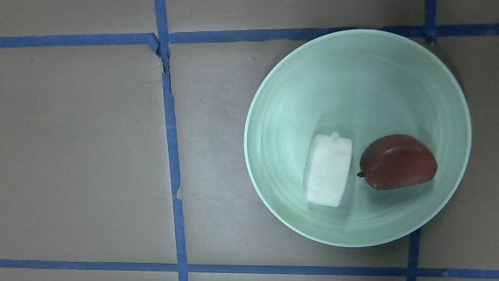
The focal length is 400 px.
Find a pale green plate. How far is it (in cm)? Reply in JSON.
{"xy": [366, 84], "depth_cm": 36.8}
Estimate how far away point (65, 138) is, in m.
0.41
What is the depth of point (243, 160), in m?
0.40
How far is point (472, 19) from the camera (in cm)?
35.0
